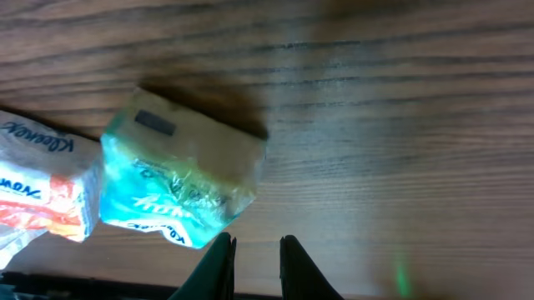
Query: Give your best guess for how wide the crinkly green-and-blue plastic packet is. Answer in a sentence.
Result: I'd put it at 0.050 m.
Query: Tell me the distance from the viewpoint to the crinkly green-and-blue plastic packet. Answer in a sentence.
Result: The camera is 0.085 m from the crinkly green-and-blue plastic packet.
